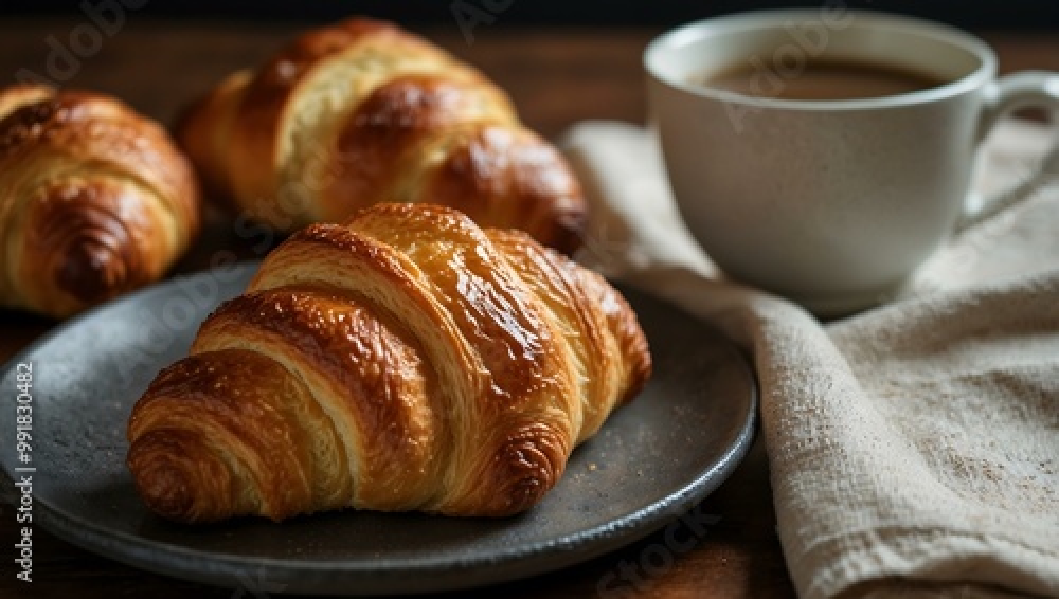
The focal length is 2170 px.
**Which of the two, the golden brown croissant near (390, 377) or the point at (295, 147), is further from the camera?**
the point at (295, 147)

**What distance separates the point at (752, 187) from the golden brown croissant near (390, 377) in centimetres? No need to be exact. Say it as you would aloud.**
eighteen centimetres

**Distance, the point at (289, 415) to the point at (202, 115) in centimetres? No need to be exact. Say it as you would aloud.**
twenty-five centimetres

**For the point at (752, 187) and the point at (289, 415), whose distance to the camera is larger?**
the point at (752, 187)

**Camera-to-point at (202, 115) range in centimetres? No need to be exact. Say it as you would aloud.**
seventy-eight centimetres

